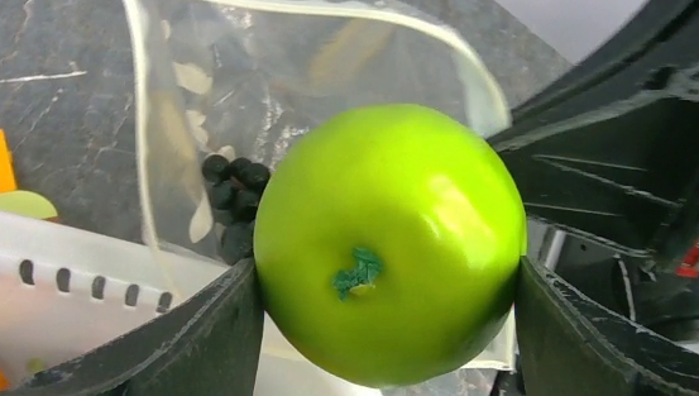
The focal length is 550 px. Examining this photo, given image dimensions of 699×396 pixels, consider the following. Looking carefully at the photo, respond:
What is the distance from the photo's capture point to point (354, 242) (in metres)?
0.122

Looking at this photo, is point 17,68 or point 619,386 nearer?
point 619,386

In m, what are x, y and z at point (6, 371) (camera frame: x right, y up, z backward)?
(-0.174, -0.089, -0.292)

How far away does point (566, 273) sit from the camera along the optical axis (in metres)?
0.456

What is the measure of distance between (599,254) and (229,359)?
0.418m

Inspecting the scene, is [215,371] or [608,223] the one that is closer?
[215,371]

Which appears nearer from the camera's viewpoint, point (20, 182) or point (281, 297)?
point (281, 297)

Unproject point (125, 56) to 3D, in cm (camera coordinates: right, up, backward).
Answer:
(-15.6, 10.0, -39.9)

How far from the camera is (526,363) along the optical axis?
125 millimetres

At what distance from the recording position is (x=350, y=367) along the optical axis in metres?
0.131

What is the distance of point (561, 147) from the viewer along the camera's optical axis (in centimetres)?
17.4

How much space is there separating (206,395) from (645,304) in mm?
340

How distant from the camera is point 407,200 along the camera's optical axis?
120mm

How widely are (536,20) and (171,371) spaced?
63.0cm

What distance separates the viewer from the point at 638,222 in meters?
0.182

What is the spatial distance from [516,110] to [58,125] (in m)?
0.303

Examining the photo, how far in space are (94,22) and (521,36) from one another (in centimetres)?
40.7

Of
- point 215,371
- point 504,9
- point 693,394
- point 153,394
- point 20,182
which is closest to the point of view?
point 693,394

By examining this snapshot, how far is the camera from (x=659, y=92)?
151 millimetres

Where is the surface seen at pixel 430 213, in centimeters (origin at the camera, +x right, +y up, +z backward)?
(1.8, -0.3, -11.9)

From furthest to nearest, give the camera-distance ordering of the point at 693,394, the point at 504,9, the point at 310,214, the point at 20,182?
the point at 504,9, the point at 20,182, the point at 310,214, the point at 693,394

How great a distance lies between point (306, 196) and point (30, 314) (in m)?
0.179

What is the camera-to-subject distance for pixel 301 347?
13.6 centimetres
